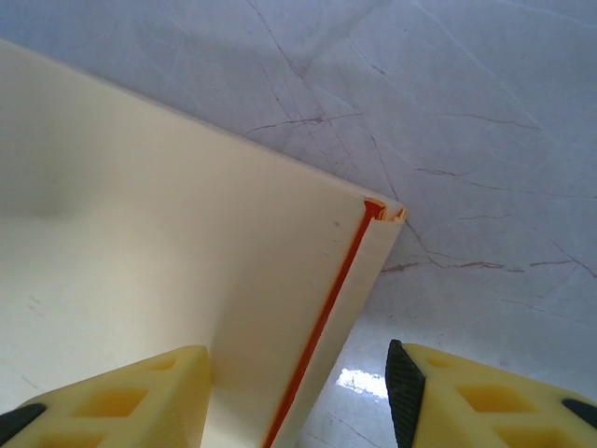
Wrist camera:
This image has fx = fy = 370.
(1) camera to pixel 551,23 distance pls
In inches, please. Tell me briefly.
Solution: The distance between the lens and pixel 551,23 is 3.7 inches.
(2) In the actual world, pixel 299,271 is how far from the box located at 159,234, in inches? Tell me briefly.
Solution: The distance separating pixel 299,271 and the box located at 159,234 is roughly 2.2 inches.
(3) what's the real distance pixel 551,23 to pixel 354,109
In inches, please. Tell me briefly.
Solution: The direct distance between pixel 551,23 and pixel 354,109 works out to 2.1 inches.
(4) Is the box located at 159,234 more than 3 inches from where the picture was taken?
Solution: yes
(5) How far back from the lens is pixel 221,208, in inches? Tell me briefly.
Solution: Pixel 221,208 is at a depth of 5.0 inches.
